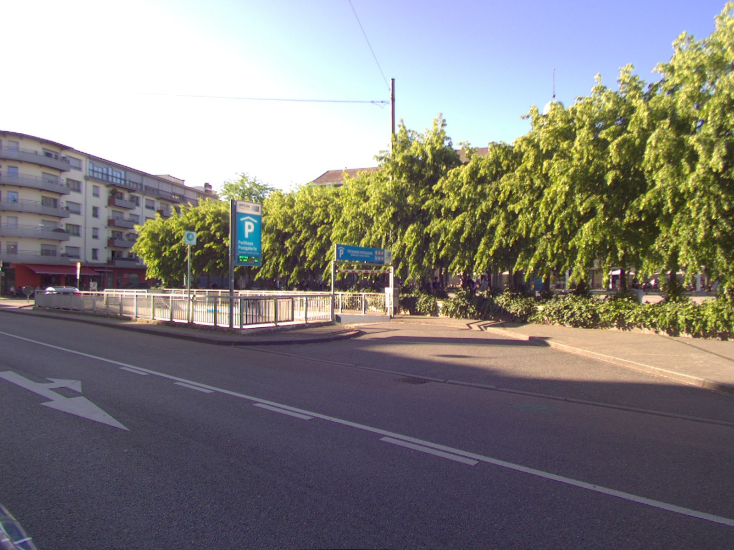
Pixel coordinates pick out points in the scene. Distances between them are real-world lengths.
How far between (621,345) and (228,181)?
164 ft

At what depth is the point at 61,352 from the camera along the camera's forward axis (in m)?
10.1

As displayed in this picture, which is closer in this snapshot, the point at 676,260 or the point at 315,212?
the point at 676,260

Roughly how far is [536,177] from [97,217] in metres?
63.0

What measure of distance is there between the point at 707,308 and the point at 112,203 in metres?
67.9

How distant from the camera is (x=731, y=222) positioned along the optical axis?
10.7 metres

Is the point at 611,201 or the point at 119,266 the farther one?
the point at 119,266

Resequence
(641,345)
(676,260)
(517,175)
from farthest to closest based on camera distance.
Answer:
(517,175) → (676,260) → (641,345)

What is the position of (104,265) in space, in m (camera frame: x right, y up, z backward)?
(-36.56, 1.35, -62.28)

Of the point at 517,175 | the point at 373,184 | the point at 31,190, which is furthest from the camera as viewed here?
the point at 31,190

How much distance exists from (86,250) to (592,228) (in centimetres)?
6354

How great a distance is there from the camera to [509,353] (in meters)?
10.5

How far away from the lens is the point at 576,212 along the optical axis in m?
13.9

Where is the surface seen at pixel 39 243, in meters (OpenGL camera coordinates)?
(-38.81, 3.61, -52.69)

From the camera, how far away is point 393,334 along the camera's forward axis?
1433 centimetres

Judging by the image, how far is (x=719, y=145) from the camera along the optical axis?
33.7ft

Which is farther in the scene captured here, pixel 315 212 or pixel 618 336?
pixel 315 212

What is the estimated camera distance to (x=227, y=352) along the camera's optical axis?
10890 millimetres

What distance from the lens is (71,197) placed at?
57045mm

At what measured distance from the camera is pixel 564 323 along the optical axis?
15.2m

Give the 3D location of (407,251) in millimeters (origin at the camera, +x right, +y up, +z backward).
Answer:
(1665, 944, -18998)

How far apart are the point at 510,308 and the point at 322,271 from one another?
55.8 ft

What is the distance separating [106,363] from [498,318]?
1326 centimetres
